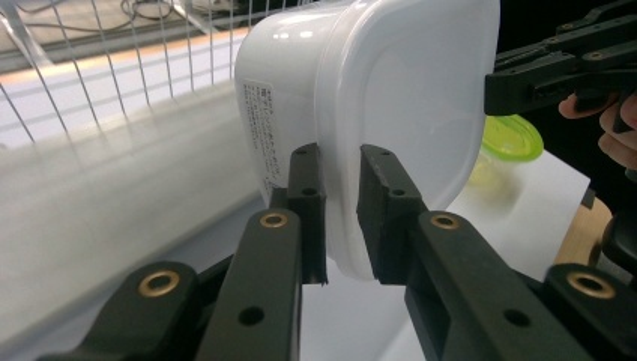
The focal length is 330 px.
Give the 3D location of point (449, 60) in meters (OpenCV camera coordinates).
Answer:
(0.065, -0.060, 0.162)

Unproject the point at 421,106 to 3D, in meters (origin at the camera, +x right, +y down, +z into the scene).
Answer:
(0.052, -0.038, 0.164)

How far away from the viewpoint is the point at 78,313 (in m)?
0.214

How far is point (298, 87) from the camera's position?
0.434 ft

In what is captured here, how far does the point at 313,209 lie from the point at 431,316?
36mm

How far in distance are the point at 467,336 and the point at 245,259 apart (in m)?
0.040

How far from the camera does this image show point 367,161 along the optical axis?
0.103m

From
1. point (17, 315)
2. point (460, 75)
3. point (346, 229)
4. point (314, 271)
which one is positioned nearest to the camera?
point (314, 271)

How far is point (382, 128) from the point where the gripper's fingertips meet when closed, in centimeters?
4.7

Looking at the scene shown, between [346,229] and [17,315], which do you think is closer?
[346,229]

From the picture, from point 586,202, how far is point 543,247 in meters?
0.144

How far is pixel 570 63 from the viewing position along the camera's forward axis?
15.8 centimetres

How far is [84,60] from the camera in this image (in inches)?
14.85

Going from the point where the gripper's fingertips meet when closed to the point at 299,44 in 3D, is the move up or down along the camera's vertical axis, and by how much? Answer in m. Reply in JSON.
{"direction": "up", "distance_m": 0.059}

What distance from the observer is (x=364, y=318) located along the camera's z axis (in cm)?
25.4

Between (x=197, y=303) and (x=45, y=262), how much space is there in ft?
0.735

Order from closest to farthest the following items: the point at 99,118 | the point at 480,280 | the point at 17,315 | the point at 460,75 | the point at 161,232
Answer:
the point at 480,280
the point at 460,75
the point at 17,315
the point at 161,232
the point at 99,118

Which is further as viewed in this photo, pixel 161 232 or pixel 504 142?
pixel 504 142

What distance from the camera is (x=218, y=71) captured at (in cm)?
41.3

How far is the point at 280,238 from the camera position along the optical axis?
6.7 cm

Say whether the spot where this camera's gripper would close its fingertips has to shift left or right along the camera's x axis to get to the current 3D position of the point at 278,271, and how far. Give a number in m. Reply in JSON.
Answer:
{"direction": "left", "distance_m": 0.017}

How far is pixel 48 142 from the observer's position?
277mm

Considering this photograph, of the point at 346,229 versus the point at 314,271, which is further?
the point at 346,229

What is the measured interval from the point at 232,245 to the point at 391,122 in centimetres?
17.8

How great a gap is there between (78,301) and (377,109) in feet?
0.720

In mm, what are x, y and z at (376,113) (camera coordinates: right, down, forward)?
(24, -28, 138)

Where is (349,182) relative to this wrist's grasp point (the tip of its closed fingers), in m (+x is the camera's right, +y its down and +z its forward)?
(0.001, -0.001, 0.009)
